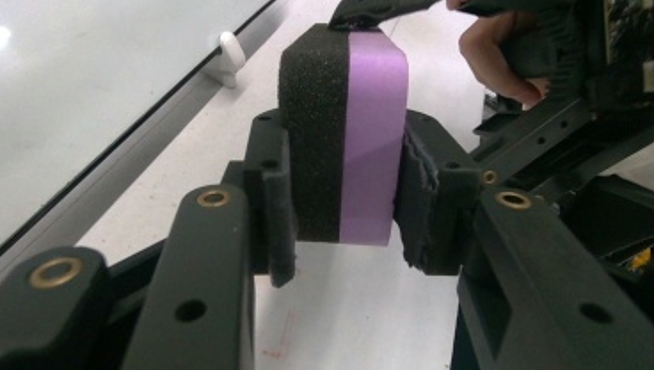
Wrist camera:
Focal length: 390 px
The depth of the spot at (38, 57) is 138mm.
The spot at (303, 232) appears at a camera distance of 108mm.
The distance from the camera to the purple whiteboard eraser seen at (349, 144) is 101mm.
Relative to the spot at (185, 257), the spot at (253, 157) is further back by 27mm.
The direct distance between the purple whiteboard eraser seen at (349, 144) and the spot at (370, 331) works out to 129mm.
The vector from the spot at (185, 257) to the spot at (38, 57) has a length of 129mm.
